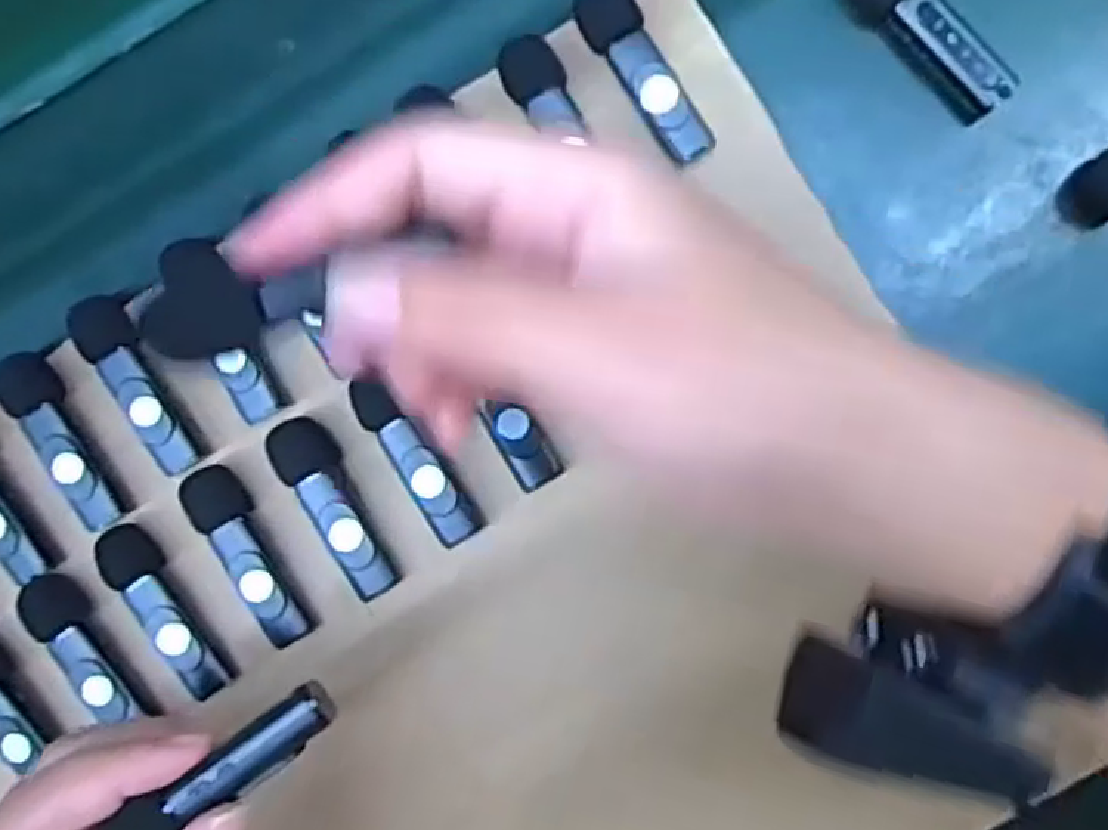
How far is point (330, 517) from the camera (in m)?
0.349
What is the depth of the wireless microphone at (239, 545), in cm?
35.6
